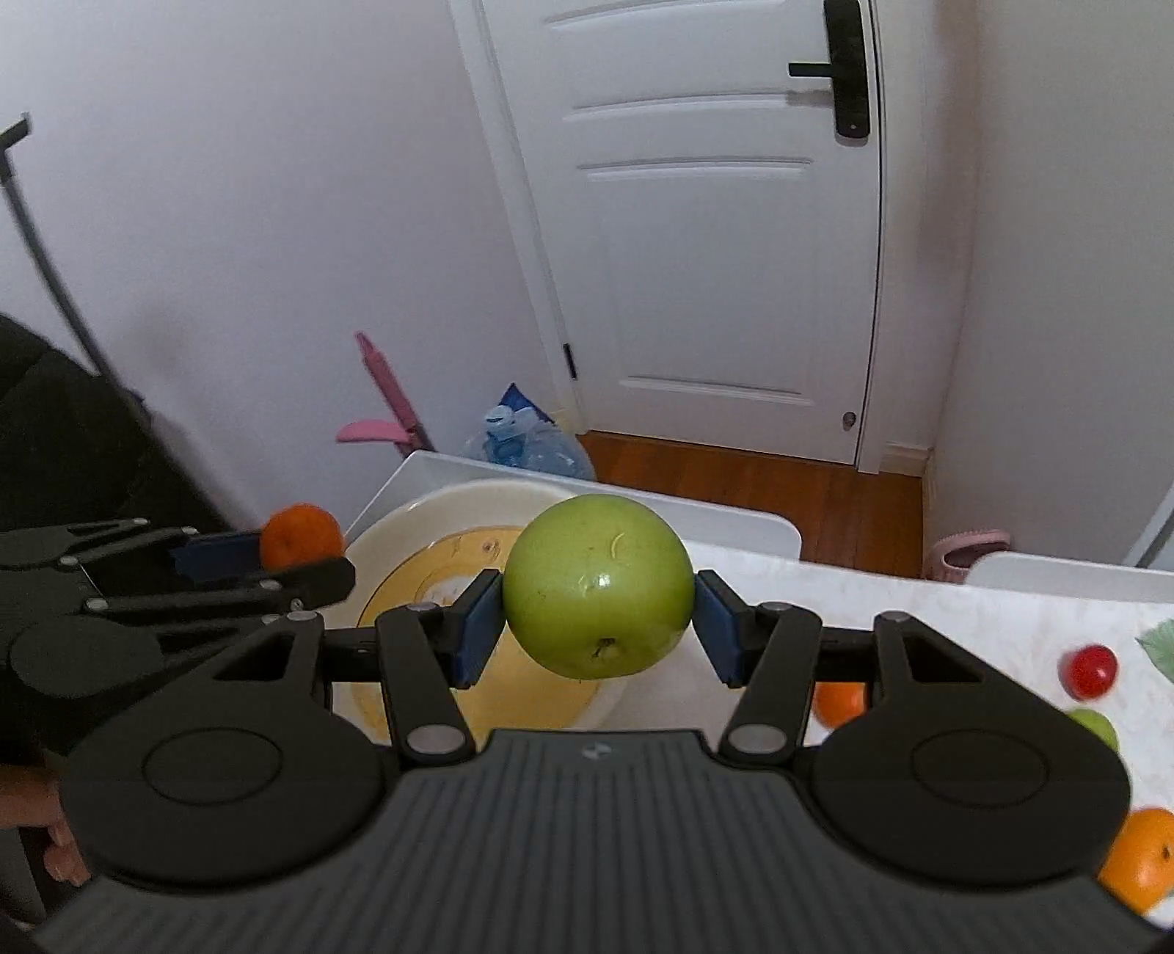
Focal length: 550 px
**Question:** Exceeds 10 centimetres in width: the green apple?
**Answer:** No

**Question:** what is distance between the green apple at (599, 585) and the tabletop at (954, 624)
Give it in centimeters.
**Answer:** 24.6

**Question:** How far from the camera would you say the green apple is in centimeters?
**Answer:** 11.8

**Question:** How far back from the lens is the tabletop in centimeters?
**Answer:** 24.6

